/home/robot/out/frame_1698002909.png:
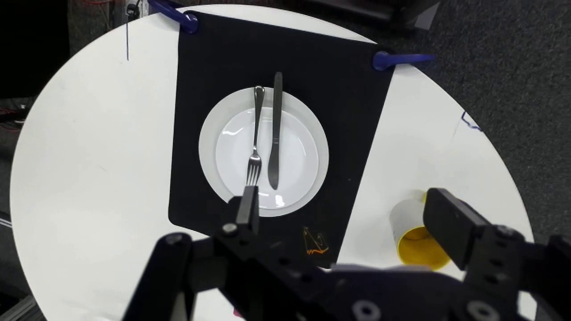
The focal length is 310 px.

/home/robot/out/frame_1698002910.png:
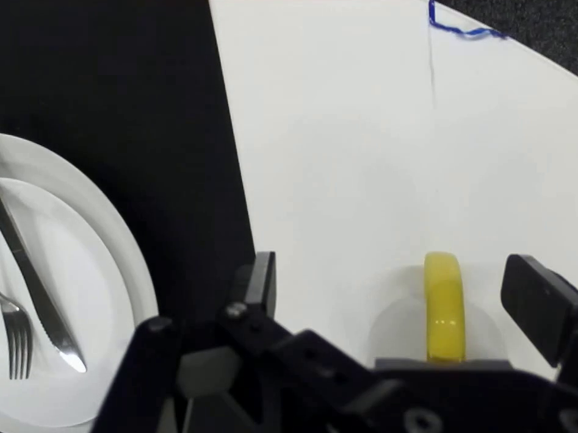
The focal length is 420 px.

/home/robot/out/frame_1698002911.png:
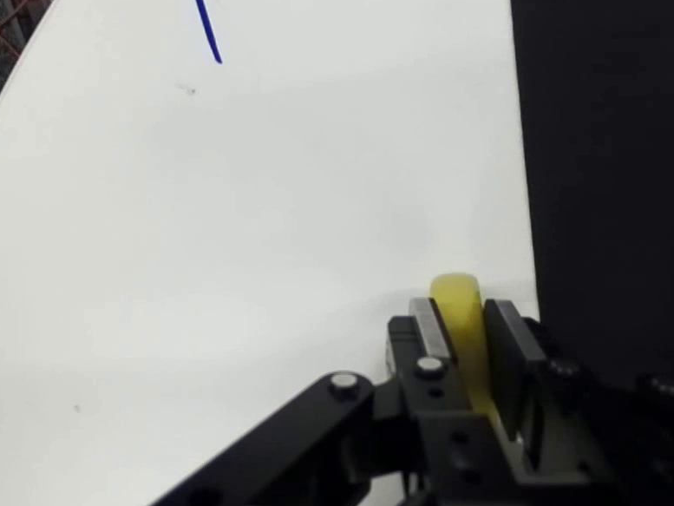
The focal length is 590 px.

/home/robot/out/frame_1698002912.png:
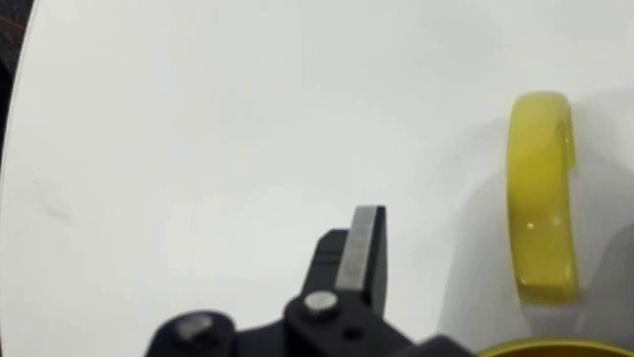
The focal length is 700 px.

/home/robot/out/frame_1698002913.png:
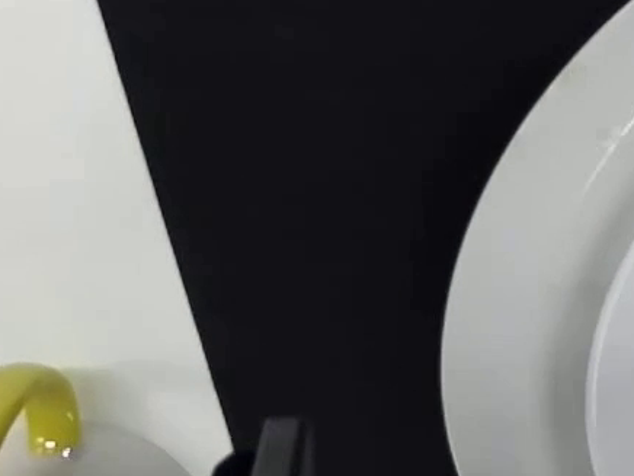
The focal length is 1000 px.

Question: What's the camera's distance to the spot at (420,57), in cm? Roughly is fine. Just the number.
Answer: 25

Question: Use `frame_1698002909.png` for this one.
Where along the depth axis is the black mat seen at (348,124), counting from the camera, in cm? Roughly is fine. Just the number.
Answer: 53

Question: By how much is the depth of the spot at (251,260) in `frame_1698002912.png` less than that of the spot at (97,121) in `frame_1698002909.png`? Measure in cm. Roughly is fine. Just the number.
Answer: 33

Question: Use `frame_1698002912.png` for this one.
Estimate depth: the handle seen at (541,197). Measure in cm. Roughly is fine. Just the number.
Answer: 16

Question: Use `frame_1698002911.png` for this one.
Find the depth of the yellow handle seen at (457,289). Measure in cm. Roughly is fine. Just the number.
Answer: 17

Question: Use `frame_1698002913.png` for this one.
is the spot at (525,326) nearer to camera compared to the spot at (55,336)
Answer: yes

